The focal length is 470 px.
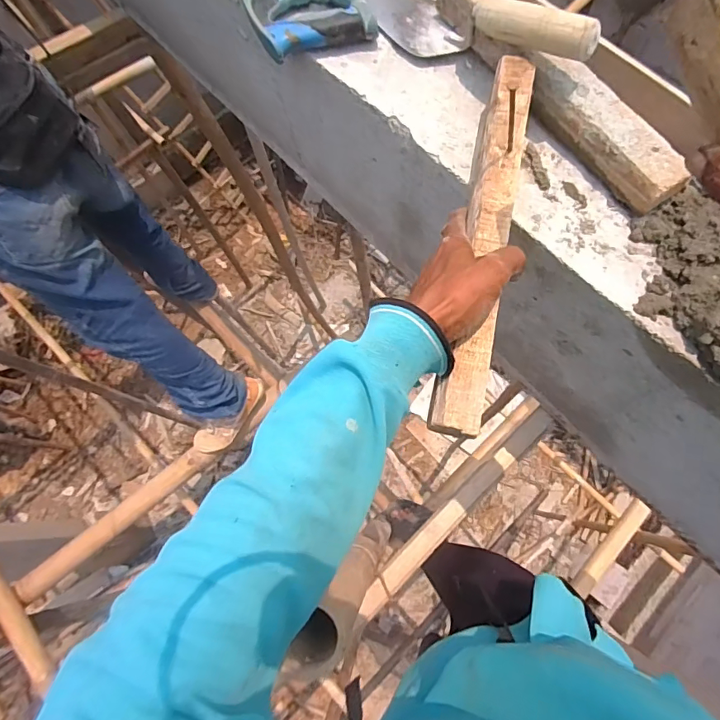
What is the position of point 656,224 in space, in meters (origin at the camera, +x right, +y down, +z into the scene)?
(0.286, -0.131, 0.415)

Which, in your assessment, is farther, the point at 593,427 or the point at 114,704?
the point at 593,427

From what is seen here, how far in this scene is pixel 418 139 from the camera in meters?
0.477

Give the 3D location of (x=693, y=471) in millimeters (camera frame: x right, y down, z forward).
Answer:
(377, 124, 501)

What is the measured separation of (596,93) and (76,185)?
1013 mm

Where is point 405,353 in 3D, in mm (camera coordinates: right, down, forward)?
(33, -5, 319)

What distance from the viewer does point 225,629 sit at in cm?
26.8

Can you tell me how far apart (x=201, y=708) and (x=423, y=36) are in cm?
60.6

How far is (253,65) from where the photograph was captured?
25.82 inches

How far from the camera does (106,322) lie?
1094mm

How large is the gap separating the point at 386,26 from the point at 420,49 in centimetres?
5.0

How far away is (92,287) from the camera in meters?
1.033

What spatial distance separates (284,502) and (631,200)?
16.15 inches

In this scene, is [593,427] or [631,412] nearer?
[631,412]

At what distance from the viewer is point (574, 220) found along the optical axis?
0.435 m

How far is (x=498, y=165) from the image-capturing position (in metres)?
0.394

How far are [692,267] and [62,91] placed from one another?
3.606 feet

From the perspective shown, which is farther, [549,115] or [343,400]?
[549,115]

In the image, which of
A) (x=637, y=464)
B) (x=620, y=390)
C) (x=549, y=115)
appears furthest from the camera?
(x=637, y=464)

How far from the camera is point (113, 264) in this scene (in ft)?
3.541

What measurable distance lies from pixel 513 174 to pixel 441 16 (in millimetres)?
258

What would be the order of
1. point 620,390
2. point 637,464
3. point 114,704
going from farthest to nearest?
point 637,464, point 620,390, point 114,704

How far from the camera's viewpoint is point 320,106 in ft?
1.932
